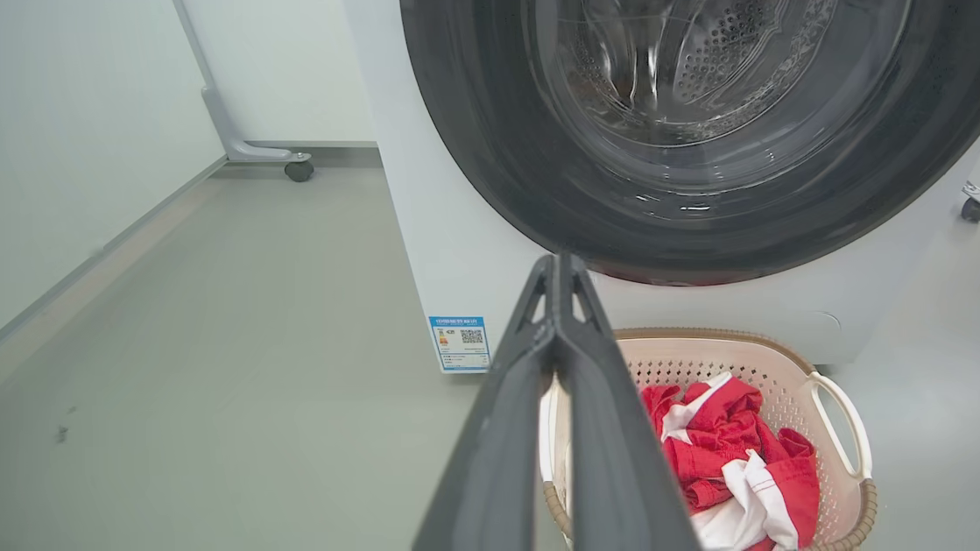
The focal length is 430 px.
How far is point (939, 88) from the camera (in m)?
0.349
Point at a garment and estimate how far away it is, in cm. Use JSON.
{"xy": [744, 469], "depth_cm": 44.3}
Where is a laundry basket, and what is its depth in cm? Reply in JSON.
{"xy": [674, 355], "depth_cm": 52.1}
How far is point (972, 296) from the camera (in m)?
0.800
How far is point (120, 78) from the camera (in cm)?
83.3
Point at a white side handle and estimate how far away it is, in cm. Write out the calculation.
Pixel: (861, 473)
Opposite edges: (819, 373), (870, 477)
Span in pixels = sqrt((870 - 819)**2 + (477 - 373)**2) = 116 px
Actual span ~ 10.7 cm
Depth = focal length * actual span / span in pixels = 430 * 10.7 / 116 = 39.7 cm
